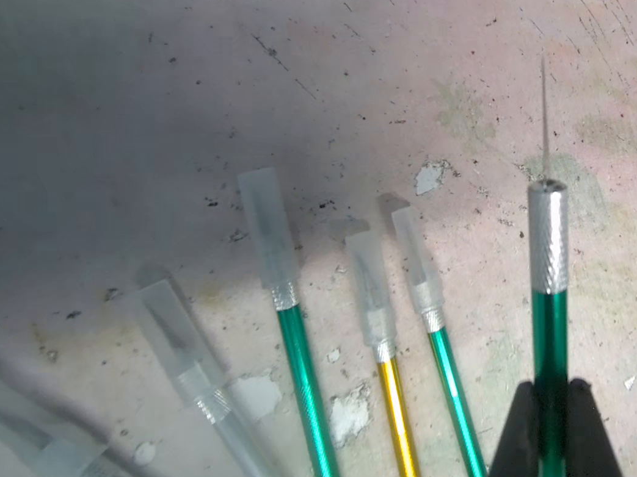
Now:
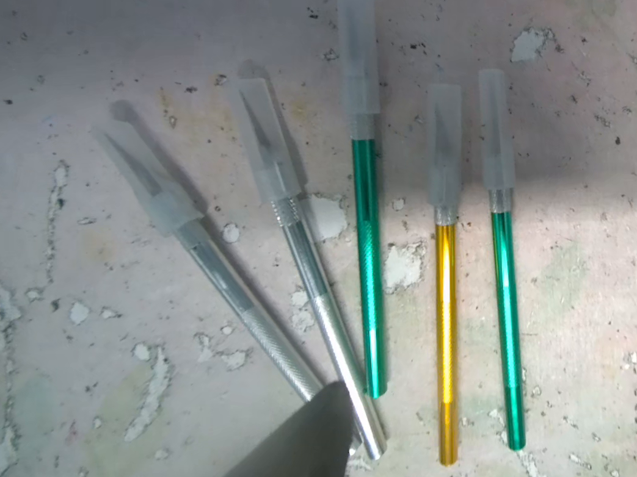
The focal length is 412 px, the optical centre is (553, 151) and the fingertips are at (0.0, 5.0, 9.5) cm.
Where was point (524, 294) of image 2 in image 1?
[472, 395]
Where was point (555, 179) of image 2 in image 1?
[477, 283]
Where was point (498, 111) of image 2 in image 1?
[416, 241]
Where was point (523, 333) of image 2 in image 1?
[480, 431]
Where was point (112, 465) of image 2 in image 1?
out of view
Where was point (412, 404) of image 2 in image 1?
out of view
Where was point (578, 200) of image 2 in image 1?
[501, 295]
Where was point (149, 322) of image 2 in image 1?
out of view
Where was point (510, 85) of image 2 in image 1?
[421, 215]
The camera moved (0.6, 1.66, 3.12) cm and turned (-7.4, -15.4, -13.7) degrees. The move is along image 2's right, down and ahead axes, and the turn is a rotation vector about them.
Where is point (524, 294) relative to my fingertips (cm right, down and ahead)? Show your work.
Same point in image 1: (472, 395)
Lens distortion: small, but non-square pixels can throw off triangulation
Estimated depth ≈ 16.2 cm
Right of the camera ≈ -1.1 cm
Down from the camera ≈ 5.3 cm
From the fingertips = (right, down, depth) − fingertips = (-1.1, 5.3, 16.2) − (0.0, 5.0, 9.5) = (-1.1, 0.3, 6.7) cm
Between the fingers? no
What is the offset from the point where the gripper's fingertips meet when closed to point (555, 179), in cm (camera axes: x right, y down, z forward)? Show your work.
Same point in image 1: (477, 283)
Lens distortion: small, but non-square pixels can throw off triangulation
Estimated depth ≈ 15.7 cm
Right of the camera = (x − centre x) × depth ÷ focal length = (555 − 553) × 15.7 ÷ 412 = 0.1 cm
Down from the camera = (y − centre y) × depth ÷ focal length = (179 − 151) × 15.7 ÷ 412 = 1.1 cm
From the fingertips = (right, down, depth) − fingertips = (0.1, 1.1, 15.7) − (0.0, 5.0, 9.5) = (0.1, -3.9, 6.2) cm
Between the fingers? no
